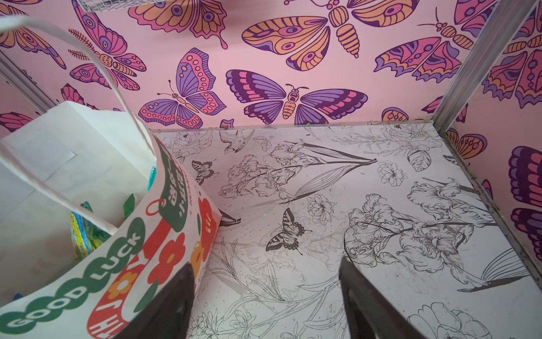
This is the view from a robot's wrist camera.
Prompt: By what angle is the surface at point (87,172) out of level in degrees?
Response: 86

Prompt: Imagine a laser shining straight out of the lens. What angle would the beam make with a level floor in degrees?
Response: 50

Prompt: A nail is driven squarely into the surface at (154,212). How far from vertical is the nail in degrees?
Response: 81

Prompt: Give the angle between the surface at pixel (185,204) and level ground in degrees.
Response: 82

